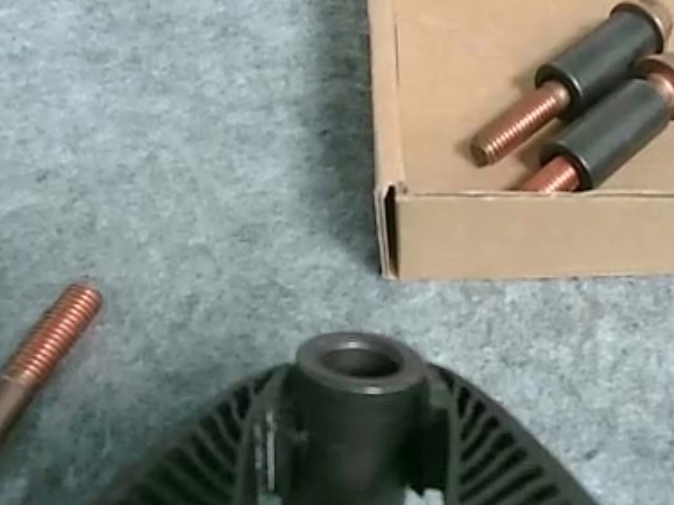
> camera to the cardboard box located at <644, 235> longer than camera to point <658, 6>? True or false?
false
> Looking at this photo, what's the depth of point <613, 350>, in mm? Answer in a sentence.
Point <613, 350> has a depth from the camera of 189 millimetres.
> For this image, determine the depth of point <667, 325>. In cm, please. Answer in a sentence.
Looking through the camera, point <667, 325> is about 19.2 centimetres away.
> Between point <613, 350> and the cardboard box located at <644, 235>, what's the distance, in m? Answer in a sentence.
The vector from point <613, 350> to the cardboard box located at <644, 235> has a length of 0.029 metres.
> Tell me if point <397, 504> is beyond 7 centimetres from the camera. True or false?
true
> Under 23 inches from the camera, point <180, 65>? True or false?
true
